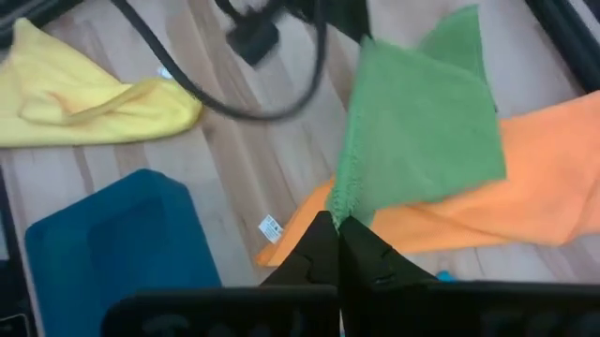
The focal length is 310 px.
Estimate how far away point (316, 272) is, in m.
0.063
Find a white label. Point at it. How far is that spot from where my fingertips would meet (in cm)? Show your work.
Where the fingertips would meet: at (330, 222), depth ≈ 10.9 cm
White label: at (269, 227), depth ≈ 35.6 cm
Ahead = object depth - fingertip depth = 35.6 - 10.9 = 24.7 cm
Right of the fingertips ≈ -4.8 cm
Down from the fingertips ≈ 4.9 cm
Total distance = √(ahead² + right² + down²) = √(24.7² + (-4.8)² + 4.9²) = 25.6 cm
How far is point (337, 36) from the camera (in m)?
0.369
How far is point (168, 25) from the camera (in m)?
0.422
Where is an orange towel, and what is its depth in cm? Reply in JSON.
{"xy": [536, 207], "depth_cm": 28.5}
